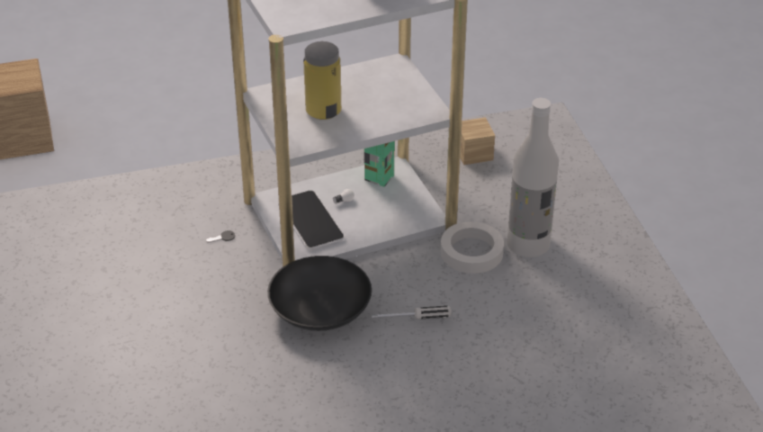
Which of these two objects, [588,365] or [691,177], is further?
[691,177]

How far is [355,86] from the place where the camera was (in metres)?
2.352

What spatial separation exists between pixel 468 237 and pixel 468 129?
0.251m

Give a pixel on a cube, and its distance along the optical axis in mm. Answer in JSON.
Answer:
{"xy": [477, 141], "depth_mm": 2559}

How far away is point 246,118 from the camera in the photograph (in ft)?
7.783

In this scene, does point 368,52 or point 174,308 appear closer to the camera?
point 174,308

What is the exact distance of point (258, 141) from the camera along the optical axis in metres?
3.907

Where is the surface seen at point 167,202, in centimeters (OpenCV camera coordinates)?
(-39.0, -2.5, 250.3)

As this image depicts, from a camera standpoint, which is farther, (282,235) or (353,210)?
(353,210)

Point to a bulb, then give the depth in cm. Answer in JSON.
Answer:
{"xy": [344, 196], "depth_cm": 246.2}

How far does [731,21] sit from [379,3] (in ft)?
8.402

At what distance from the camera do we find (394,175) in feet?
8.316

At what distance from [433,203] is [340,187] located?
175 mm

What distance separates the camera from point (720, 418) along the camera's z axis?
82.79 inches

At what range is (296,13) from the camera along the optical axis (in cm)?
210.0

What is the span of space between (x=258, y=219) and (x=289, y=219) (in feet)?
0.712

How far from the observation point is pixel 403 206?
2.468 meters

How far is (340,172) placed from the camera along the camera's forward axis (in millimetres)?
2544

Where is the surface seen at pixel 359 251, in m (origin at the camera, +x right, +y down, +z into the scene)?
(-0.038, 0.062, 2.385)
